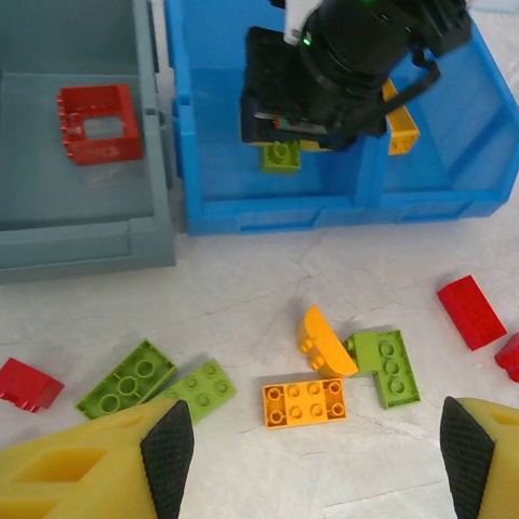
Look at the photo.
Q: Left or right: which way must the jaws travel to line up with the green brick @ <207, 388>?
A: left
Q: What's the left-right separation from the fingertips to the red lego @ <31, 389>? (in centimetres) Digits only. Positive means right.
A: -18.6
Q: How much do the fingers need to go left or right to get in line with the blue bin @ <460, 172>? (in centimetres) Digits only. Use signs: + is right.
A: +16.2
Q: What forward advance puts the fingertips level with the grey container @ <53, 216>? (in centimetres) Digits only.
A: 27.2
Q: how much left or right till im lined up with the grey container
(in centimetres) Digits only. Use signs: + is right.
A: -22.1
